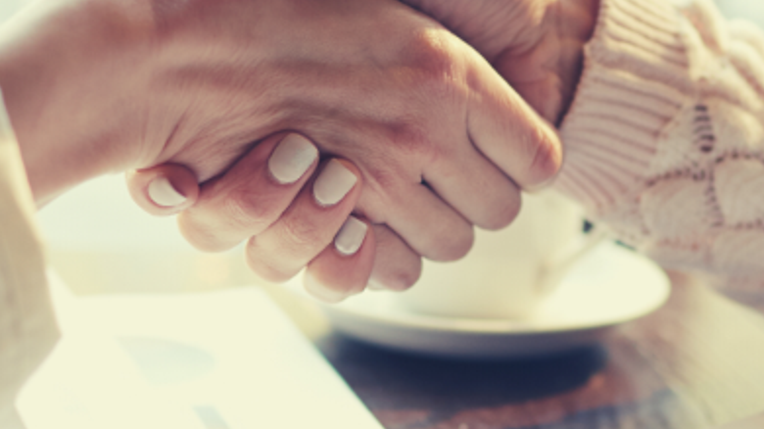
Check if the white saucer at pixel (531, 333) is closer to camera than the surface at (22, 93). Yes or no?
No.
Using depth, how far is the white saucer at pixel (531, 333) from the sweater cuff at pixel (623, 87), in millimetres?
97 mm.
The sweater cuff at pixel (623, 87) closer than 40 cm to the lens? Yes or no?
No.
